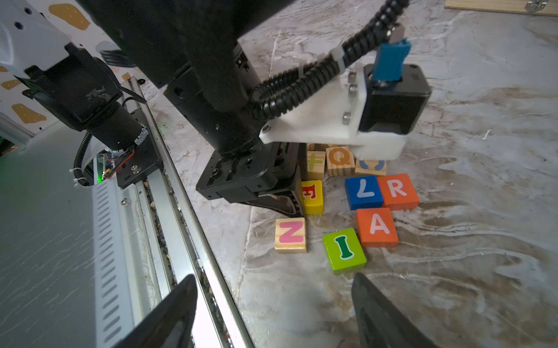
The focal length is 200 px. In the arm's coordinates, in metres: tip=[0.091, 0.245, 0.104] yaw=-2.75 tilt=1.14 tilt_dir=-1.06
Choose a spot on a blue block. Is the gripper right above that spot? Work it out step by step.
Blue block: at (365, 196)
Where the gripper would land: (302, 306)
Offset right in the picture ≈ 0.070 m
Offset up in the picture ≈ 0.083 m
Picture right, in the arm's axes = (cos(yaw), sin(yaw)) = (cos(-2.75), sin(-2.75)) = (-0.924, -0.382)
Picture up, in the arm's axes = (-sin(yaw), cos(yaw)) = (0.382, -0.924)
Move = offset right × picture right + offset up × picture up = 0.070 × (-0.924, -0.382) + 0.083 × (0.382, -0.924) = (-0.033, -0.103) m
Target = tip + move = (0.091, 0.245) + (-0.033, -0.103) = (0.058, 0.142) m
Distance to move = √((-0.033)² + (-0.103)²) = 0.108 m
Lined up (within 0.02 m)? 0.108 ≥ 0.02, so no
